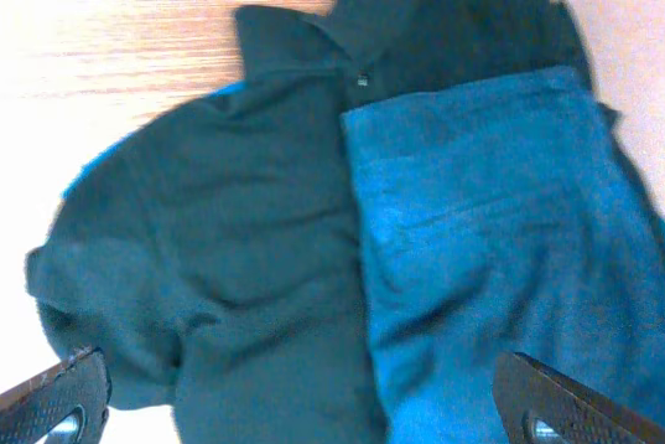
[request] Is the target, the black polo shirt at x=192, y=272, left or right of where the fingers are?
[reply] left
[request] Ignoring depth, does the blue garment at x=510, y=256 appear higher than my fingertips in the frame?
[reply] yes
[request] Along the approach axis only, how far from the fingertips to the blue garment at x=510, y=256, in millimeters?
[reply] ~177 millimeters
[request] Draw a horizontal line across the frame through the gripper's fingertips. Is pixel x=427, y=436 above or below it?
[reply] below
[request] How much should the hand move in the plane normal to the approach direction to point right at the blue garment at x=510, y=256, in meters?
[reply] right 0.141 meters / down 0.069 meters
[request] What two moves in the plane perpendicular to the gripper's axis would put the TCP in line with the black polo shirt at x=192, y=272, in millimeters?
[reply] left 72 millimeters / down 56 millimeters
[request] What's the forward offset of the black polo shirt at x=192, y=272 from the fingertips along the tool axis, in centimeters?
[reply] ~13.4 centimeters
